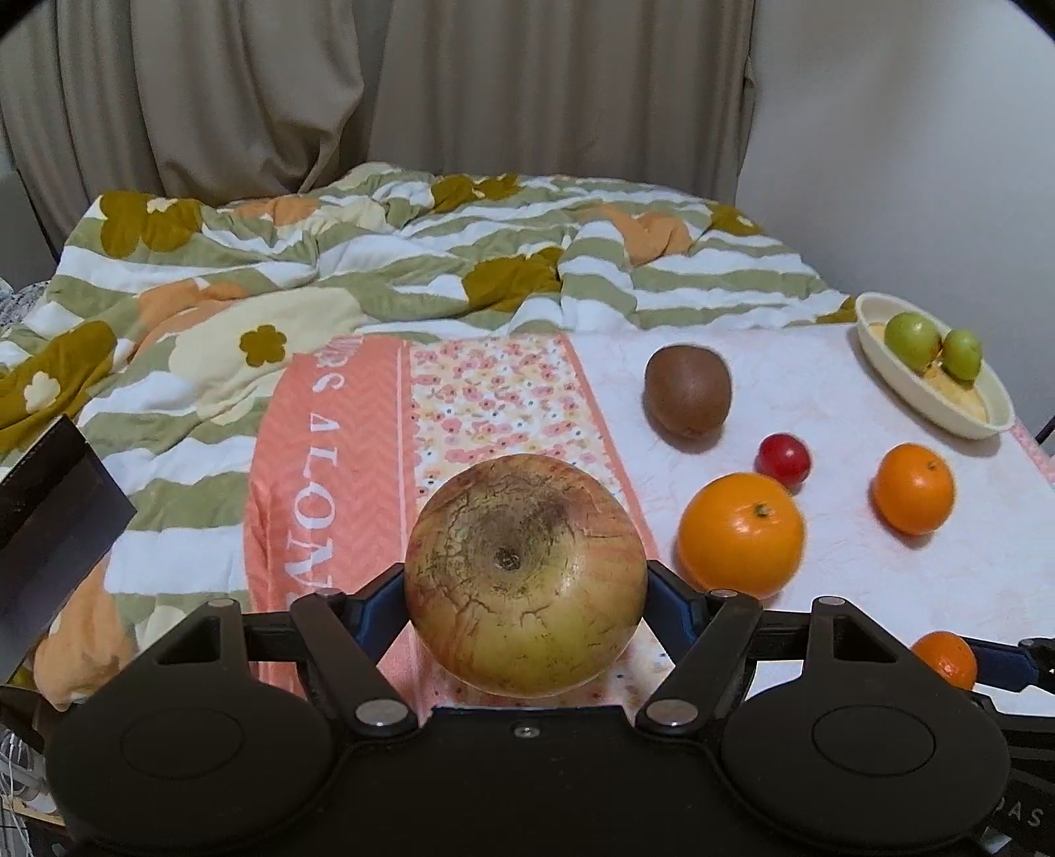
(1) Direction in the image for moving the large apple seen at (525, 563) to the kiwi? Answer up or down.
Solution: up
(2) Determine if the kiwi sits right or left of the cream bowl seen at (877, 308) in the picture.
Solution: left
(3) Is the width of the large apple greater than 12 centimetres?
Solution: no
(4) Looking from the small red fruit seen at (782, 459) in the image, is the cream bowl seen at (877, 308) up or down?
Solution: up
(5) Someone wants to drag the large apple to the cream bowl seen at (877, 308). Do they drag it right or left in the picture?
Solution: right
